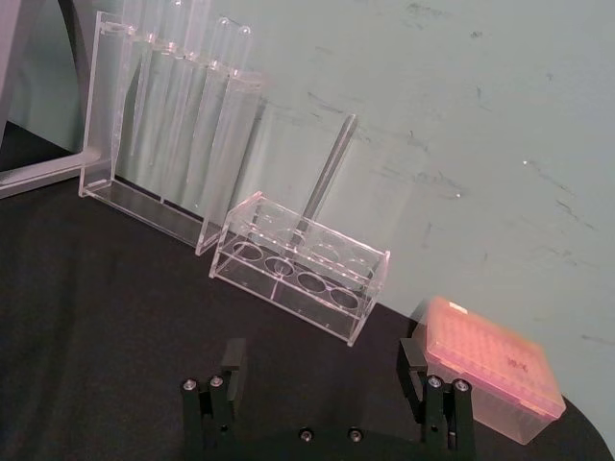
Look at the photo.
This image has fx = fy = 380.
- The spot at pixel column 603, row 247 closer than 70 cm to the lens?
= Yes
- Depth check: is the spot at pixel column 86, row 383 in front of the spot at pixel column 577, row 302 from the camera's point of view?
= Yes
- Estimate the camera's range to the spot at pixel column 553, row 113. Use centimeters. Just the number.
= 32.0
